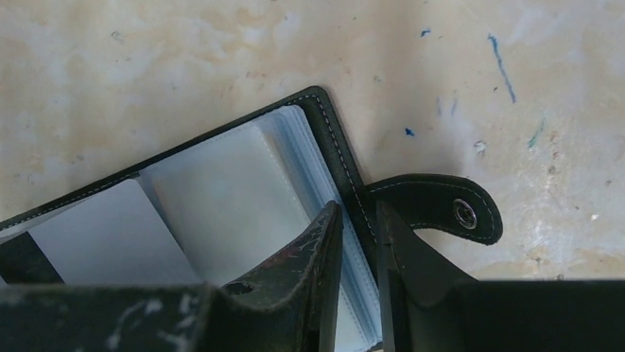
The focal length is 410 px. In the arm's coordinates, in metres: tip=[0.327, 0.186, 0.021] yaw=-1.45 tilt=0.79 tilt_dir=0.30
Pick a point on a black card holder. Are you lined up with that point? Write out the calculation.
Black card holder: pixel (440, 202)
Spot straight below the gripper: (363, 205)
Error right in the image ≈ 0.028 m
Error up in the image ≈ 0.003 m
Image right, in the arm's axes = (cos(yaw), sin(yaw)) = (cos(-1.45), sin(-1.45)) = (0.121, -0.993)
Image up, in the arm's axes = (-sin(yaw), cos(yaw)) = (0.993, 0.121)
Move = error right × image right + error up × image up = 0.028 × (0.121, -0.993) + 0.003 × (0.993, 0.121) = (0.006, -0.027) m
Target = tip + move = (0.327, 0.186) + (0.006, -0.027) = (0.333, 0.159) m
Distance to move = √(0.006² + (-0.027)²) = 0.028 m
Lined up (within 0.02 m)? 0.028 ≥ 0.02, so no
